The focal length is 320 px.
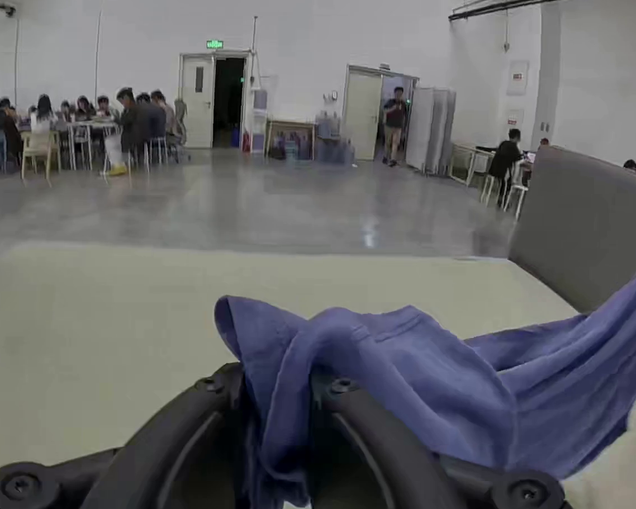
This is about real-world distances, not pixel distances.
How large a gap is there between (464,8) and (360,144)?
4.38 m

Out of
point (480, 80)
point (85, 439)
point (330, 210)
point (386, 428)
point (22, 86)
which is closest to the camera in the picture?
point (386, 428)

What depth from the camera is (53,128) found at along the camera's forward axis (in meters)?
3.33

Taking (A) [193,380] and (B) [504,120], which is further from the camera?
(B) [504,120]

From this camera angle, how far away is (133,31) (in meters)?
4.69

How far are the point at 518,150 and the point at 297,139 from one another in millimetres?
4079

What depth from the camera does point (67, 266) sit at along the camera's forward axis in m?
0.75

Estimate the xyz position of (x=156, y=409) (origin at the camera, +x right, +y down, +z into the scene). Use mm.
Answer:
(-256, 260, 436)

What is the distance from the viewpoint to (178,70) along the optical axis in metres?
5.35

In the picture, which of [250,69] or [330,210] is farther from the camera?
[250,69]

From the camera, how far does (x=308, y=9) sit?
209.23 inches

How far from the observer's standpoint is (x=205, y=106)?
19.446 ft

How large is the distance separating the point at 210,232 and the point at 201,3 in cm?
566.8

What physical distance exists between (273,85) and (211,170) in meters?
2.74

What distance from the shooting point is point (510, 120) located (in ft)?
21.70

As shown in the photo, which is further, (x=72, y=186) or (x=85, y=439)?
(x=72, y=186)

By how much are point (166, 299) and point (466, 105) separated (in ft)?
27.12

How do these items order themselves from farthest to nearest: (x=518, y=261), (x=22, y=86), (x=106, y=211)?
(x=22, y=86) > (x=106, y=211) > (x=518, y=261)

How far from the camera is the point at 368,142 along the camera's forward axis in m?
6.86

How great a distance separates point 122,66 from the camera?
4968 millimetres

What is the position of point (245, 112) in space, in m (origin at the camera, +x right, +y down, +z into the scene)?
(-1.460, -2.930, 5.978)

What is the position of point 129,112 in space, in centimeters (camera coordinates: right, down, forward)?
(-243.1, -185.6, 335.3)

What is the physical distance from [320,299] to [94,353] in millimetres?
547
